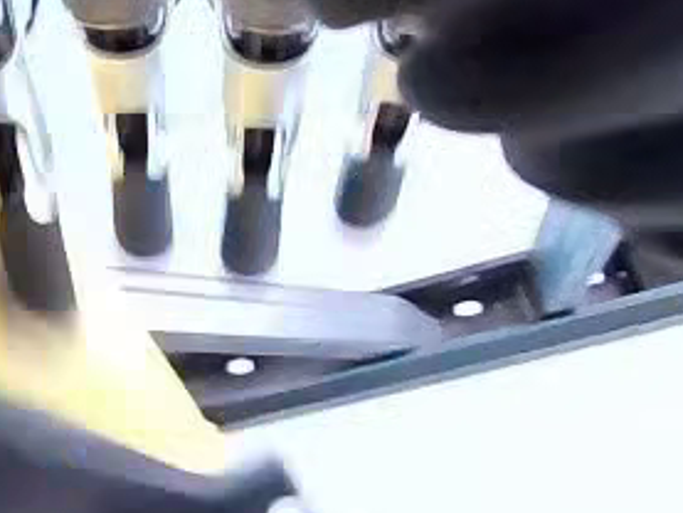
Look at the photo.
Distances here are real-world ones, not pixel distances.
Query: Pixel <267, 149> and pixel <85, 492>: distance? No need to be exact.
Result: 94 mm
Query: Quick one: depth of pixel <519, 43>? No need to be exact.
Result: 77 mm
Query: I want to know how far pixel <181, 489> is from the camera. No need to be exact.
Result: 115 mm
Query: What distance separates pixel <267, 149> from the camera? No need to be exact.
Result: 174 mm
